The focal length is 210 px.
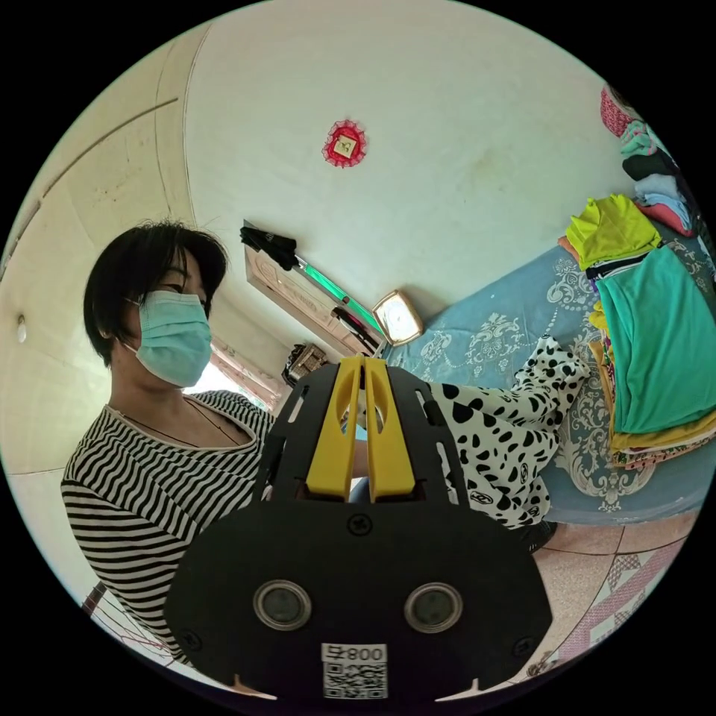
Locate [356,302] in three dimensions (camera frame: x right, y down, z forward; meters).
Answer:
(-0.048, -0.549, 1.820)

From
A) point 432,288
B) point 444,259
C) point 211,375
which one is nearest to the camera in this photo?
point 444,259

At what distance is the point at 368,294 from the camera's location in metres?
1.643

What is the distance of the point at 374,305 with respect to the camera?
1.706 m

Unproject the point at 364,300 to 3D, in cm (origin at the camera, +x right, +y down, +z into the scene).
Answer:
(2.4, -53.9, 172.2)

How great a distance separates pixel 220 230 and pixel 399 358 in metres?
2.411

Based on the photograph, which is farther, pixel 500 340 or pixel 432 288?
pixel 432 288

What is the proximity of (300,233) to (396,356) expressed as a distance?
1.218 metres

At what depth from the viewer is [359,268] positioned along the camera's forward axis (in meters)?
1.452

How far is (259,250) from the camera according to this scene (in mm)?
1623

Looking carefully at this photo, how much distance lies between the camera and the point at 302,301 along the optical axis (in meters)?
2.254

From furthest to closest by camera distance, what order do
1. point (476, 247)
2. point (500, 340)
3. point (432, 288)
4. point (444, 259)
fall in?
point (432, 288), point (444, 259), point (476, 247), point (500, 340)

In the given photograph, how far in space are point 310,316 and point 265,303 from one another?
0.782 meters

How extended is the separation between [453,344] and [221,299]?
3954 millimetres

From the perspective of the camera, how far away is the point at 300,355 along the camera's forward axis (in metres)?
2.809

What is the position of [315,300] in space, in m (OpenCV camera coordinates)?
(-0.460, -0.634, 2.026)

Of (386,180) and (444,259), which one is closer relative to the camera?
(386,180)

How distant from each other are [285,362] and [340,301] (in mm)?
2180

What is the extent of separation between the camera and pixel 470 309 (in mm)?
1046

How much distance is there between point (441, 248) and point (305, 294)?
1.435 m

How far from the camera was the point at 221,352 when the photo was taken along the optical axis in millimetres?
3114

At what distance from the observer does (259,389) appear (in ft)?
10.616

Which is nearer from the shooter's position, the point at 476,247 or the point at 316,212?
the point at 476,247
